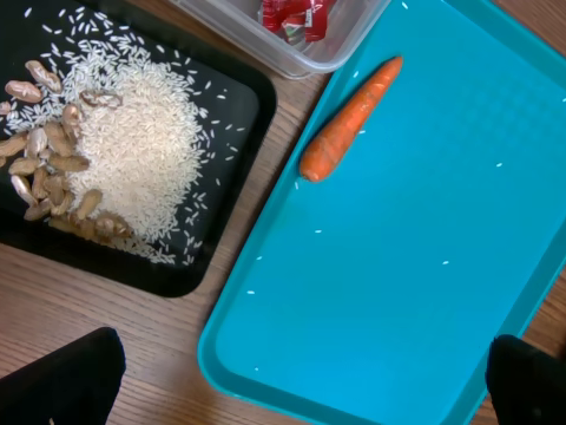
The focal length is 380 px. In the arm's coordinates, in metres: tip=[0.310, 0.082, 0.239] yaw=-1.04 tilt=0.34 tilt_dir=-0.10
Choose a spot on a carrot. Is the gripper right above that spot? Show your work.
Carrot: at (327, 148)
Spot straight below the gripper: (248, 200)
Error right in the picture ≈ 0.061 m
Error up in the picture ≈ 0.045 m
Picture right, in the arm's axes = (cos(yaw), sin(yaw)) = (cos(-1.04), sin(-1.04)) = (0.506, -0.862)
Picture up, in the arm's axes = (-sin(yaw), cos(yaw)) = (0.862, 0.506)
Move = error right × picture right + error up × picture up = 0.061 × (0.506, -0.862) + 0.045 × (0.862, 0.506) = (0.070, -0.030) m
Target = tip + move = (0.310, 0.082) + (0.070, -0.030) = (0.380, 0.052) m
Length of the move = √(0.070² + (-0.030)²) = 0.076 m
Lined up (within 0.02 m)? 0.076 ≥ 0.02, so no
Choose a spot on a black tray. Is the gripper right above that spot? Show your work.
Black tray: at (2, 37)
Spot straight below the gripper: (248, 200)
Error right in the picture ≈ -0.171 m
Error up in the picture ≈ 0.122 m
Picture right, in the arm's axes = (cos(yaw), sin(yaw)) = (cos(-1.04), sin(-1.04)) = (0.506, -0.862)
Picture up, in the arm's axes = (-sin(yaw), cos(yaw)) = (0.862, 0.506)
Move = error right × picture right + error up × picture up = -0.171 × (0.506, -0.862) + 0.122 × (0.862, 0.506) = (0.019, 0.209) m
Target = tip + move = (0.310, 0.082) + (0.019, 0.209) = (0.329, 0.291) m
Length of the move = √(0.019² + 0.209²) = 0.210 m
Lined up (within 0.02 m)? 0.210 ≥ 0.02, so no
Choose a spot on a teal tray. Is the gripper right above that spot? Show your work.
Teal tray: at (403, 257)
Spot straight below the gripper: (248, 200)
Error right in the picture ≈ 0.145 m
Error up in the picture ≈ -0.059 m
Picture right, in the arm's axes = (cos(yaw), sin(yaw)) = (cos(-1.04), sin(-1.04)) = (0.506, -0.862)
Picture up, in the arm's axes = (-sin(yaw), cos(yaw)) = (0.862, 0.506)
Move = error right × picture right + error up × picture up = 0.145 × (0.506, -0.862) + (-0.059) × (0.862, 0.506) = (0.023, -0.155) m
Target = tip + move = (0.310, 0.082) + (0.023, -0.155) = (0.333, -0.073) m
Length of the move = √(0.023² + (-0.155)²) = 0.157 m
Lined up (within 0.02 m)? 0.157 ≥ 0.02, so no
